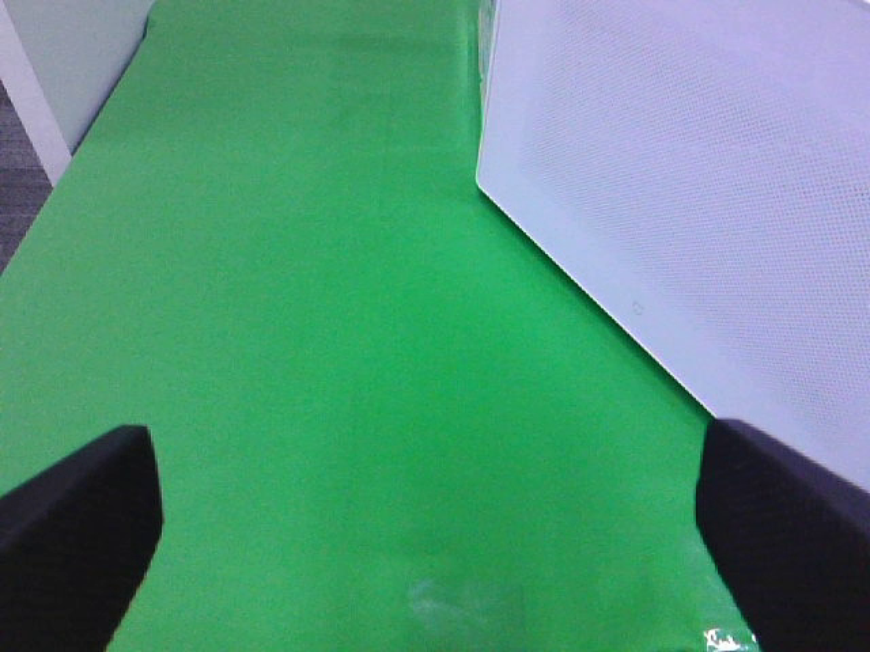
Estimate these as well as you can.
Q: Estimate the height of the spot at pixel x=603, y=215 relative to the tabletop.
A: 3 inches
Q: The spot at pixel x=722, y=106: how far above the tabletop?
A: 7 inches
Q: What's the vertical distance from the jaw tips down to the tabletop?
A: 10 inches
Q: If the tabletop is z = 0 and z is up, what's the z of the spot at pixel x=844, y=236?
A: 6 inches
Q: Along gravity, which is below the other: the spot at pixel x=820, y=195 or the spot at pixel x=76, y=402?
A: the spot at pixel x=76, y=402
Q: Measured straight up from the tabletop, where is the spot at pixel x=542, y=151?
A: 3 inches
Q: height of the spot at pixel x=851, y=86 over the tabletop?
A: 9 inches
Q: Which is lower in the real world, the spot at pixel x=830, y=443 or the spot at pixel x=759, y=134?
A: the spot at pixel x=830, y=443
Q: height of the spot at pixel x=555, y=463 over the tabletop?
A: 0 inches
